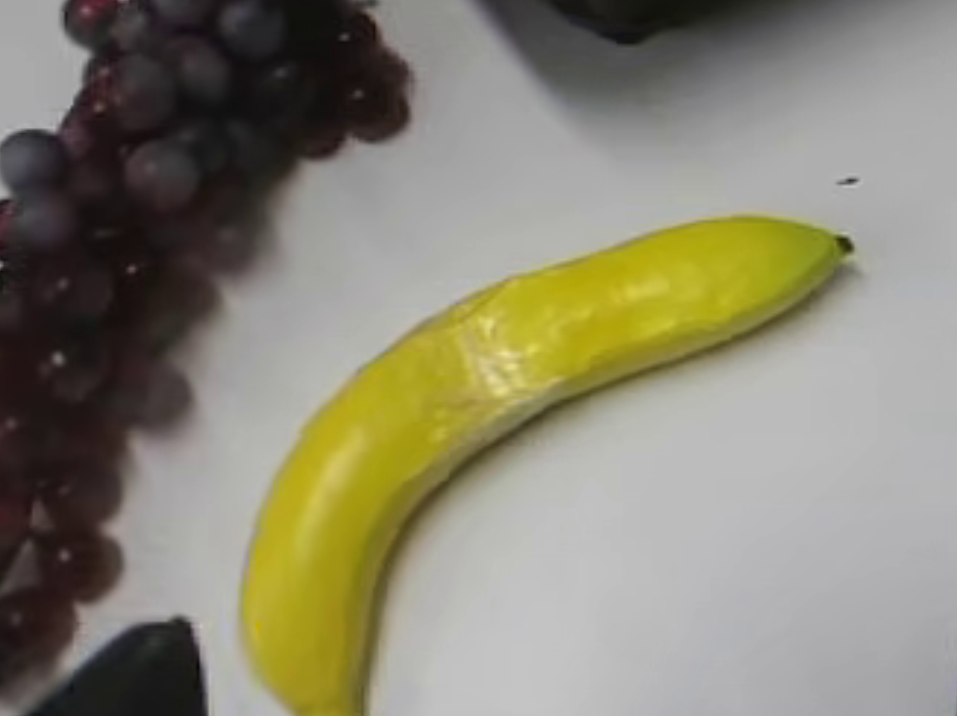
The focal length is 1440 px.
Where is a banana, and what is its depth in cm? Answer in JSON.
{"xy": [565, 330], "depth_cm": 36.1}
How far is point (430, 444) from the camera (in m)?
0.356
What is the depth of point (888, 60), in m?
0.408
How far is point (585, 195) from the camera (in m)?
0.406
